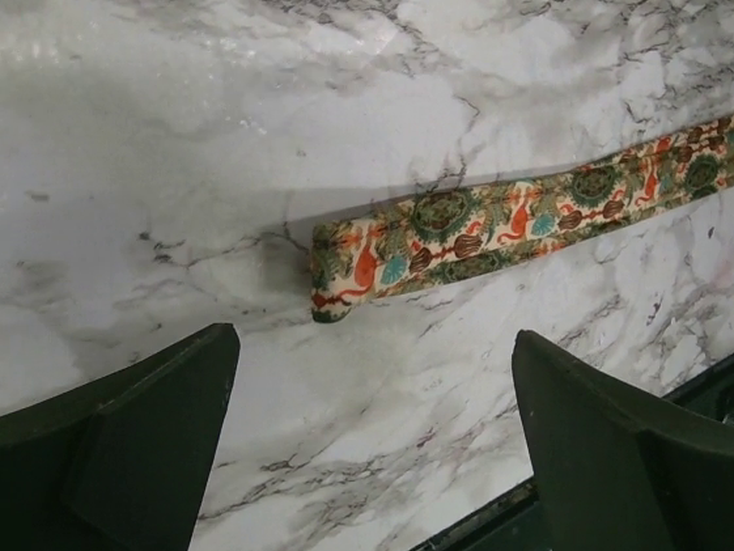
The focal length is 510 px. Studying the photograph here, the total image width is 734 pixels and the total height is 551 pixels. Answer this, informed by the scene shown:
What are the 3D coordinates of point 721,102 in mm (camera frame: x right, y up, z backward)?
(253, 123, -351)

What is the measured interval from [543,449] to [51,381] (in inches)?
6.49

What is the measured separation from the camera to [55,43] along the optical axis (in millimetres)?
157

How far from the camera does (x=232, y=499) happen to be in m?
0.233

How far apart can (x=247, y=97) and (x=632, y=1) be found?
22.9 cm

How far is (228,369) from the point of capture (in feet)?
0.482

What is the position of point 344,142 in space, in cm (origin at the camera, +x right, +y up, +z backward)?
(-0.9, 5.5, -21.3)

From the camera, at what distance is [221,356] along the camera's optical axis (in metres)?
0.140

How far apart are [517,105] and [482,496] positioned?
0.243m

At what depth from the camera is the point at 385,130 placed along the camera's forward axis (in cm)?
22.1

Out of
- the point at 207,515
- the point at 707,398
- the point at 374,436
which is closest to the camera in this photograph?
the point at 207,515

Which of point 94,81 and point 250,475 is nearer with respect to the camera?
point 94,81

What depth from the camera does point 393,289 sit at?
0.720ft

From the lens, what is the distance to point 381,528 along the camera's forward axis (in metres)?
0.289

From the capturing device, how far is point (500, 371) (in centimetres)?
30.5

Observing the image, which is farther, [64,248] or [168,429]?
[64,248]

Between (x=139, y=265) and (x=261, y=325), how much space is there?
0.054 metres
